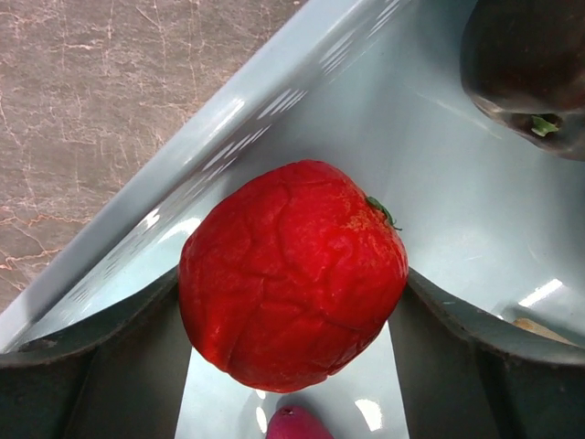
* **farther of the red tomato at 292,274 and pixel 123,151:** Pixel 123,151
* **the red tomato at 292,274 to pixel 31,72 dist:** 12.6 centimetres
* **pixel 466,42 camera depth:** 10.2 centimetres
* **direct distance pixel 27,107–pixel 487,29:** 15.6 centimetres
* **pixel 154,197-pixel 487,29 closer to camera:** Pixel 154,197
